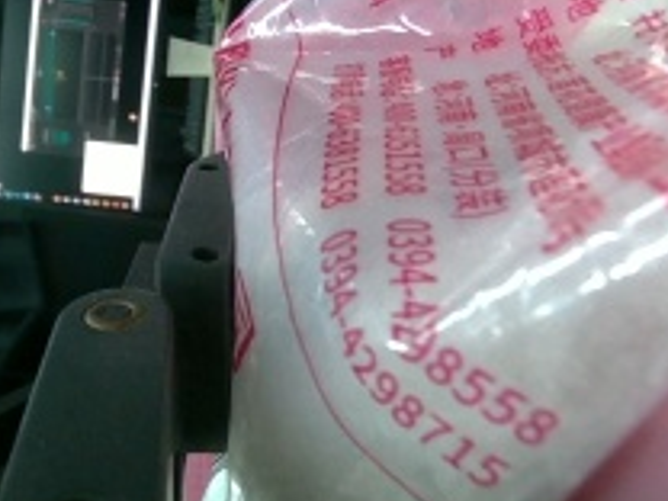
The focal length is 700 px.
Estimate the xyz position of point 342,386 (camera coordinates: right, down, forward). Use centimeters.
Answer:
(0.1, 1.3, 7.0)

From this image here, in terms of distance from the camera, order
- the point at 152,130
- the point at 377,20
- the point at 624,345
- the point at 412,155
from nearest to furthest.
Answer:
the point at 624,345 → the point at 412,155 → the point at 377,20 → the point at 152,130

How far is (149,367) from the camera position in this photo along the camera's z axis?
0.227 feet

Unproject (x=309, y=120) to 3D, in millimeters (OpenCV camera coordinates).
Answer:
(-3, -18, 93)

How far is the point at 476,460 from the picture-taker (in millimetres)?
63

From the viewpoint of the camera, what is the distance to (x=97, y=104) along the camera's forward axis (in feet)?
5.032

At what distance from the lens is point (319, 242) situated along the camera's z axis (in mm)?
77

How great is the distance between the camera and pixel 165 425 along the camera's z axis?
62 mm

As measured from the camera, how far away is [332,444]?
7.1 cm

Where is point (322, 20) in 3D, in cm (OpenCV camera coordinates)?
(-0.2, -3.8, 11.4)

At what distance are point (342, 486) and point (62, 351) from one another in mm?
31

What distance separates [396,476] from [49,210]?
167.9 centimetres

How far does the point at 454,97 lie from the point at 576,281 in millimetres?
35

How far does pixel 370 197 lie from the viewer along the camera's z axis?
0.257ft

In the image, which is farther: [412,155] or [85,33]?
[85,33]

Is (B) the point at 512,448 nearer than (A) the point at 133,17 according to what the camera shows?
Yes

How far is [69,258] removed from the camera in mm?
1763

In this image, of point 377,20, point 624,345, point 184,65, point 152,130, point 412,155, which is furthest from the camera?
point 152,130

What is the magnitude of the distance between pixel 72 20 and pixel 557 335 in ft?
5.354

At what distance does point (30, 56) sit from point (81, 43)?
0.399ft

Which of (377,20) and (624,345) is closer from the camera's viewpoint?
(624,345)

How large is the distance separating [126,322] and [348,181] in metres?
0.030

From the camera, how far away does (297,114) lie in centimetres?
9.5
